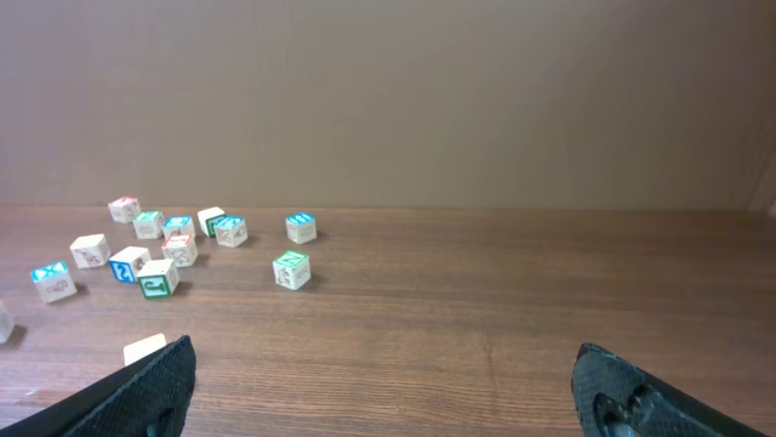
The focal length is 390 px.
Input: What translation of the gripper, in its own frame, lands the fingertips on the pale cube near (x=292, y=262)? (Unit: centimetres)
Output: left 10.2 centimetres, down 15.2 centimetres, forward 29.7 centimetres
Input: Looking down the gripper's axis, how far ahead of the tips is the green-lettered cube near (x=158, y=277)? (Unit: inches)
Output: approximately 11.0 inches
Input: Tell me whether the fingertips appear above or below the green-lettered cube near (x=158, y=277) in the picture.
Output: below
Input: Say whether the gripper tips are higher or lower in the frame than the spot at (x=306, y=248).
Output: lower
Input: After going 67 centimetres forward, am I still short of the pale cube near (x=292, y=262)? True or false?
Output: false
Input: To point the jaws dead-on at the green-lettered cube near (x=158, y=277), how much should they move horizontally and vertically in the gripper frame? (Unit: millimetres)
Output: left 244 millimetres, down 161 millimetres
